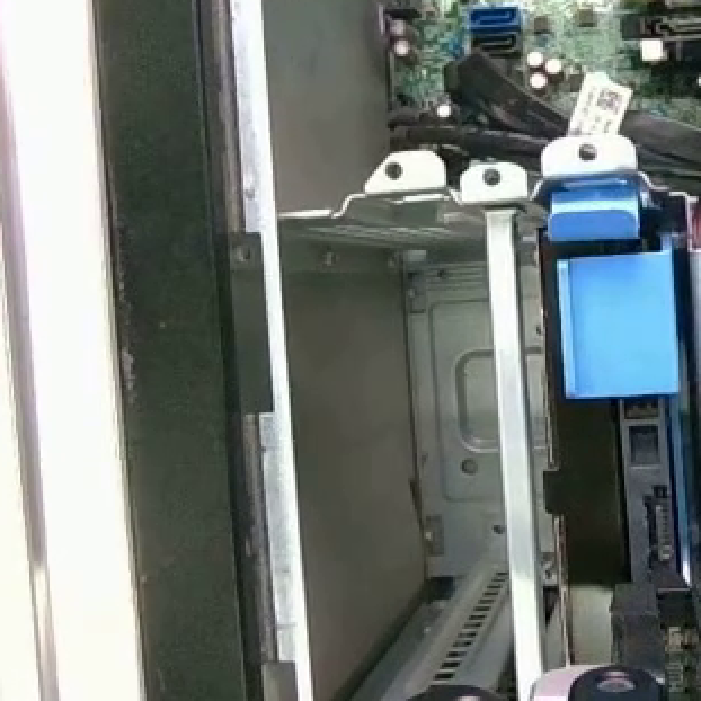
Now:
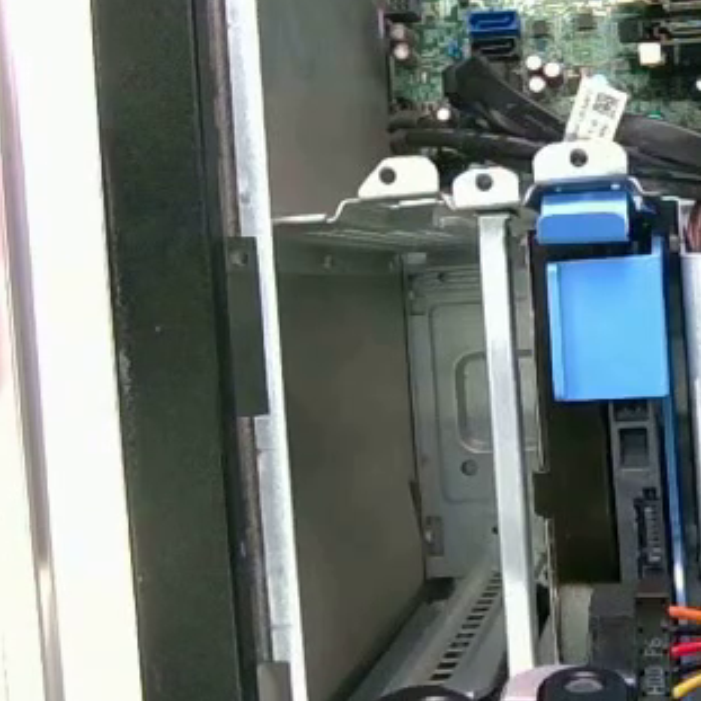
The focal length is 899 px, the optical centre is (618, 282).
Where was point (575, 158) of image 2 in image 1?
[584, 153]
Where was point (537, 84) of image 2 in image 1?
[538, 81]
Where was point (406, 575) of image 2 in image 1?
[407, 575]
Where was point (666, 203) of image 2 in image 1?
[673, 200]
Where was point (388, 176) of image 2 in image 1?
[395, 171]
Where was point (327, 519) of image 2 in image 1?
[330, 518]
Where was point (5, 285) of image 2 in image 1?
[0, 281]
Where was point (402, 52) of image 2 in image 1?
[402, 49]
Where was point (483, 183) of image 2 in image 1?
[491, 178]
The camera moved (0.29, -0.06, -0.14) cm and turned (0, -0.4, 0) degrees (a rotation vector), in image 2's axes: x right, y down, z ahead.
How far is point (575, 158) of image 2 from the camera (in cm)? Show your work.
Same point in image 1: (584, 153)
Lens distortion: small
Corrected for the turn = (584, 153) rotated by (0, 0.4, 0) degrees = (590, 153)
Parallax in x = 590 - 575 = 15 px
Pixels from centre = 590 - 618 = -28 px
Depth = (focal length * move right - pixels from centre * move ahead) / parallax = (899 * 0.29 - (-28) * (-0.14)) / 15 = (260.71 - 3.92) / 15 = 256.79 / 15 = 17.1 cm
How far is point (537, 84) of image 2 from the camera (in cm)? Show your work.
Same point in image 1: (538, 81)
Lens distortion: small
Corrected for the turn = (538, 81) rotated by (0, 0.4, 0) degrees = (544, 81)
Parallax in x = 544 - 537 = 7 px, too small to triangulate
Depth ~ 29.6 cm
